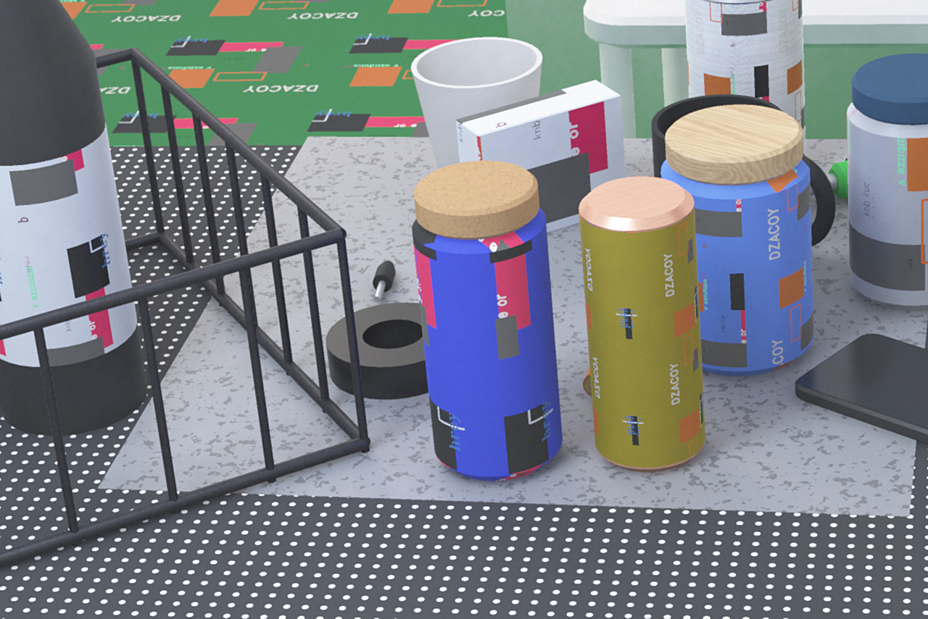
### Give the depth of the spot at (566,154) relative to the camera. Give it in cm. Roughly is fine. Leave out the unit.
147

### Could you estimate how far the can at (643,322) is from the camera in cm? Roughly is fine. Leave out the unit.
121

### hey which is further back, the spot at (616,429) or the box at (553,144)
box at (553,144)

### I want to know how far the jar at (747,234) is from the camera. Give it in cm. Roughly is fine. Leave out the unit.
128

